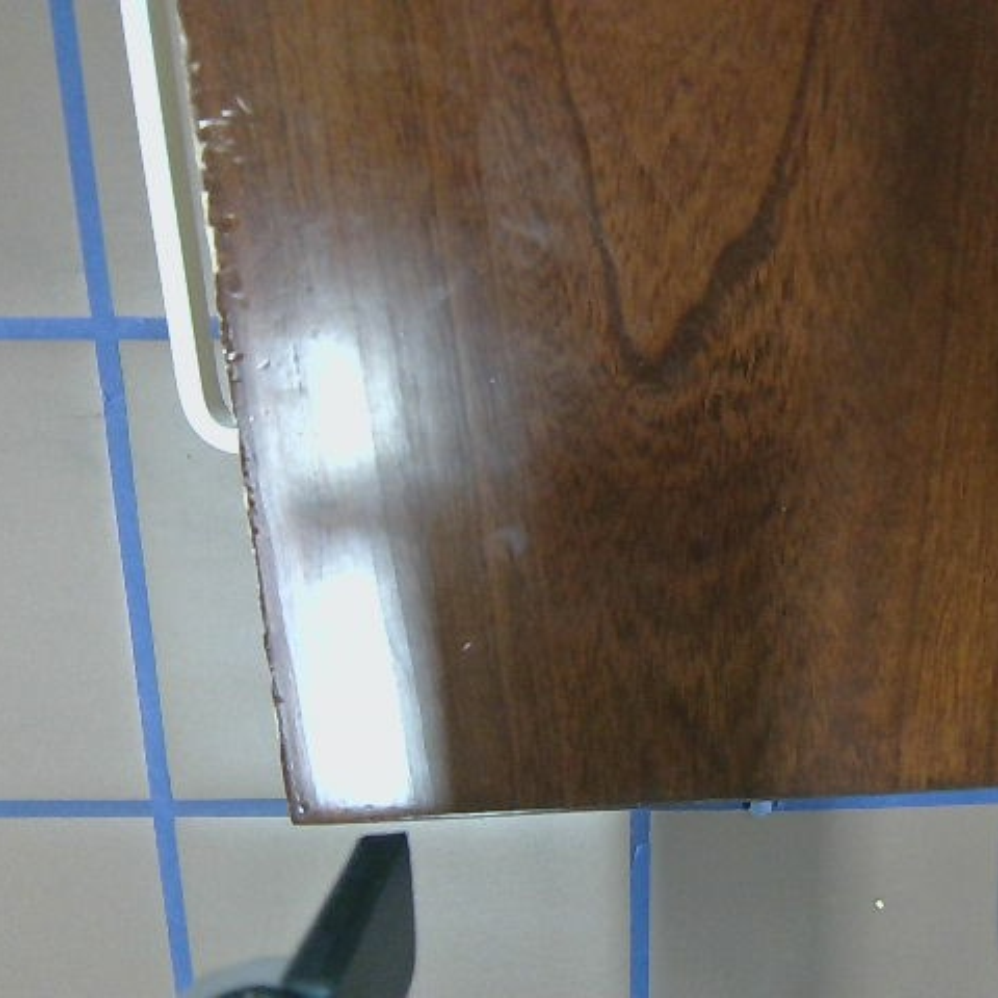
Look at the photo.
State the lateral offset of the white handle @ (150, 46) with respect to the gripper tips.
15.4 cm left

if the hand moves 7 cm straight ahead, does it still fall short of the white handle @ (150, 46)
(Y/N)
Y

